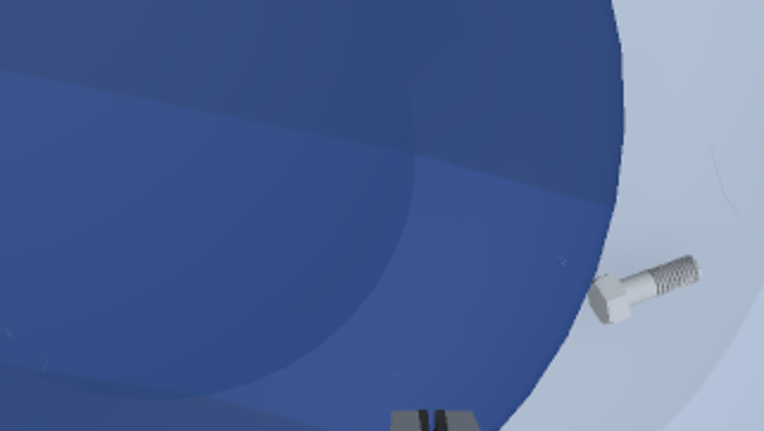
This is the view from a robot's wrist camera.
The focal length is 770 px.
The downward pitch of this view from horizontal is 67 deg.
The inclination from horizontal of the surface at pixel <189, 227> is 0 deg.
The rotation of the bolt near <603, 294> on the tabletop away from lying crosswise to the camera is 15 deg.
